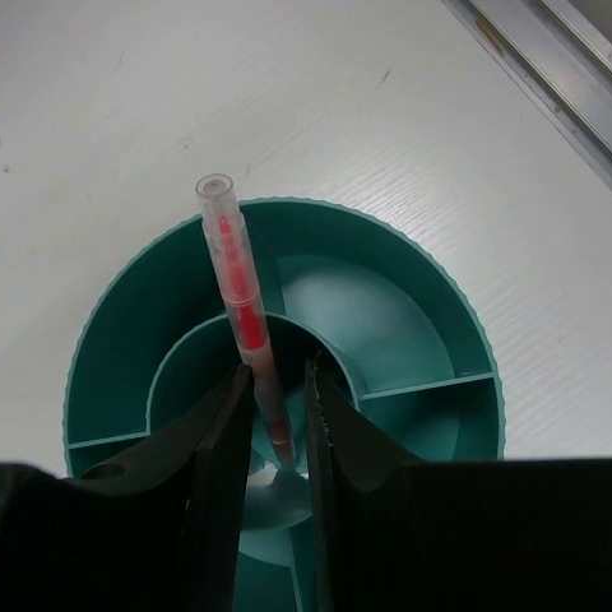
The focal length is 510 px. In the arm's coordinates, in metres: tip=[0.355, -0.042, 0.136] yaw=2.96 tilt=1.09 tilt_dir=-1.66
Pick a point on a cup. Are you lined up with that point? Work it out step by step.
Cup: at (140, 306)
Spot straight below the gripper: (277, 374)
Gap right in the picture ≈ -0.060 m
Gap up in the picture ≈ 0.030 m
Picture right, in the arm's axes = (cos(yaw), sin(yaw)) = (cos(2.96), sin(2.96)) = (-0.984, 0.181)
Picture up, in the arm's axes = (-sin(yaw), cos(yaw)) = (-0.181, -0.984)
Move = gap right * picture right + gap up * picture up = -0.060 * (-0.984, 0.181) + 0.030 * (-0.181, -0.984) = (0.054, -0.040) m
Target = tip + move = (0.355, -0.042) + (0.054, -0.040) = (0.409, -0.082) m
Length of the move = sqrt(0.054^2 + (-0.040)^2) = 0.067 m
Lined up (within 0.02 m)? 0.067 >= 0.02, so no
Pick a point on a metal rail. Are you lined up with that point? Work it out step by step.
Metal rail: at (599, 89)
Spot straight below the gripper: (277, 374)
Gap right in the picture ≈ 0.154 m
Gap up in the picture ≈ 0.163 m
Picture right, in the arm's axes = (cos(yaw), sin(yaw)) = (cos(2.96), sin(2.96)) = (-0.984, 0.181)
Picture up, in the arm's axes = (-sin(yaw), cos(yaw)) = (-0.181, -0.984)
Move = gap right * picture right + gap up * picture up = 0.154 * (-0.984, 0.181) + 0.163 * (-0.181, -0.984) = (-0.181, -0.133) m
Target = tip + move = (0.355, -0.042) + (-0.181, -0.133) = (0.174, -0.175) m
Length of the move = sqrt((-0.181)^2 + (-0.133)^2) = 0.225 m
Lined up (within 0.02 m)? 0.225 >= 0.02, so no
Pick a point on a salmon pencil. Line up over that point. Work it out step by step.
Salmon pencil: at (232, 255)
Spot straight below the gripper: (277, 374)
Gap right in the picture ≈ -0.004 m
Gap up in the picture ≈ 0.026 m
Picture right, in the arm's axes = (cos(yaw), sin(yaw)) = (cos(2.96), sin(2.96)) = (-0.984, 0.181)
Picture up, in the arm's axes = (-sin(yaw), cos(yaw)) = (-0.181, -0.984)
Move = gap right * picture right + gap up * picture up = -0.004 * (-0.984, 0.181) + 0.026 * (-0.181, -0.984) = (-0.001, -0.026) m
Target = tip + move = (0.355, -0.042) + (-0.001, -0.026) = (0.354, -0.068) m
Length of the move = sqrt((-0.001)^2 + (-0.026)^2) = 0.026 m
Lined up already (within 0.02 m)? 0.026 >= 0.02, so no
